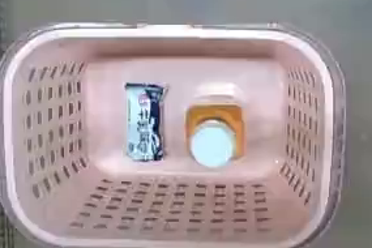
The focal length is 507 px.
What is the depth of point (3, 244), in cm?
63.4
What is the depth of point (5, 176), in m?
0.440
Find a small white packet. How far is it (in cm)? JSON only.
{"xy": [144, 123], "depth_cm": 58.1}
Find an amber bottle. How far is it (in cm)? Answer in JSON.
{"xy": [214, 139], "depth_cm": 43.7}
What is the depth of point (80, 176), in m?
0.569
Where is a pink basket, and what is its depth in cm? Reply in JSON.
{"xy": [166, 211], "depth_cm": 52.1}
